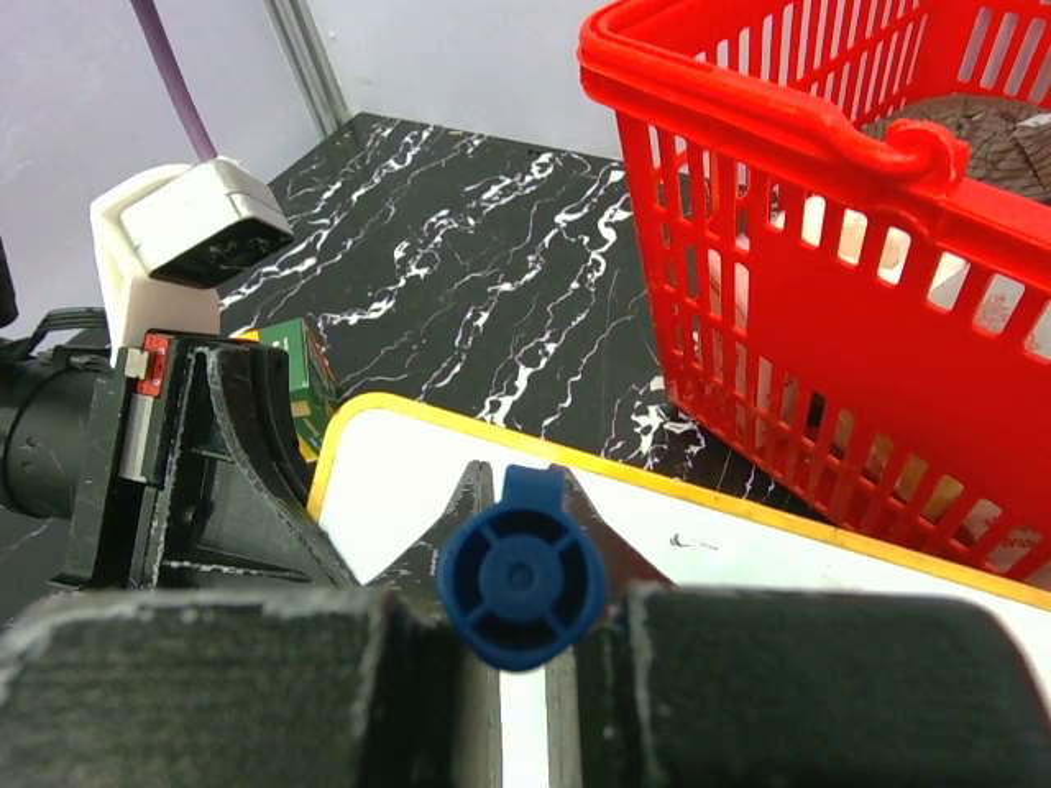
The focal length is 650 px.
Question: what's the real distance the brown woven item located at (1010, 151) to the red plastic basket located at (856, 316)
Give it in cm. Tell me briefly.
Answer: Looks like 18.7 cm.

